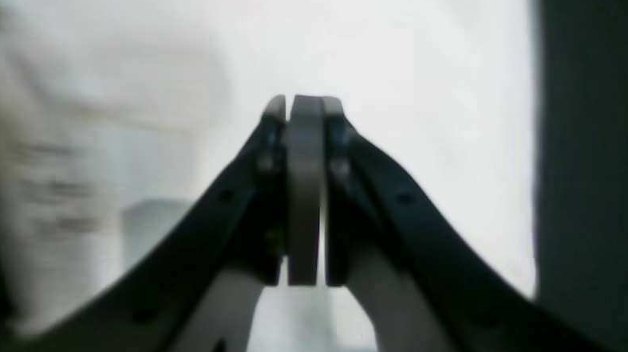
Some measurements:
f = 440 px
Which is closer: point (100, 2), point (305, 252)?

point (305, 252)

I'd like to know which is nearer the camera: point (476, 36) or point (289, 192).

point (289, 192)

which of point (583, 330) and point (174, 53) does the camera see from farther away

point (583, 330)

